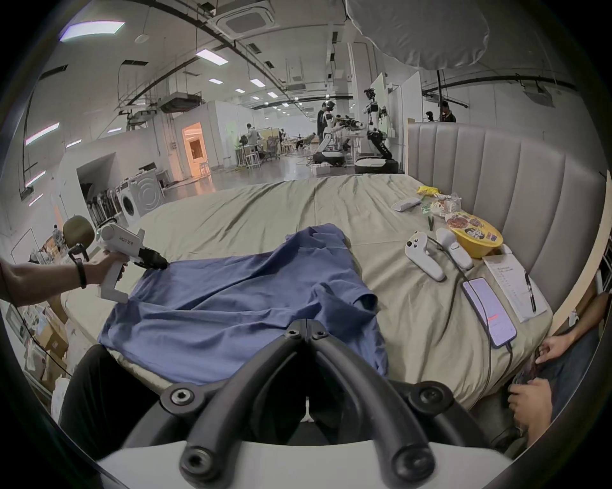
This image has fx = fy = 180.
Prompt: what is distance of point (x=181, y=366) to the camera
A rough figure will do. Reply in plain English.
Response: The image puts point (x=181, y=366) at a depth of 0.19 metres.

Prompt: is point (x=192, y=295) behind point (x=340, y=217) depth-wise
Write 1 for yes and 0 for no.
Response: 0

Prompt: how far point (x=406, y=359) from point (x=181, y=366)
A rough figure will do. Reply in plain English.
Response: The actual distance between point (x=406, y=359) and point (x=181, y=366) is close to 0.33 metres.

